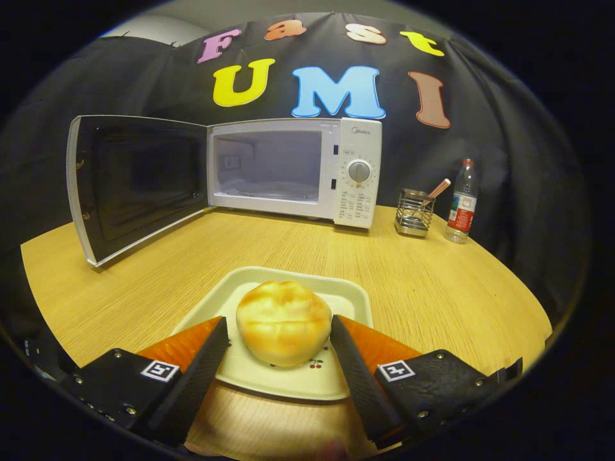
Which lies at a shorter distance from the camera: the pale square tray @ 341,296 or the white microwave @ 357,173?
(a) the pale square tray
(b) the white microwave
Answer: a
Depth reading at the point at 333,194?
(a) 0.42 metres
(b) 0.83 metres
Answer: a
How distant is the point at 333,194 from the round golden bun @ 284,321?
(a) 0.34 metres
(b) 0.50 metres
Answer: a
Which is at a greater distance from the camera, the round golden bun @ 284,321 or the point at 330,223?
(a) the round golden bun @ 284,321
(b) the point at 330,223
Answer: b
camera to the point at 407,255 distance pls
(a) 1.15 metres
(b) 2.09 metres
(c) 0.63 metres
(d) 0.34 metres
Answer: d
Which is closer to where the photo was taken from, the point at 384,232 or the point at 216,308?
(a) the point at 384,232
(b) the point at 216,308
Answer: b
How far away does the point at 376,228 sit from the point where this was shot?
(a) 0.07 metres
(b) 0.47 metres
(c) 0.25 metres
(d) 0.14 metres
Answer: b
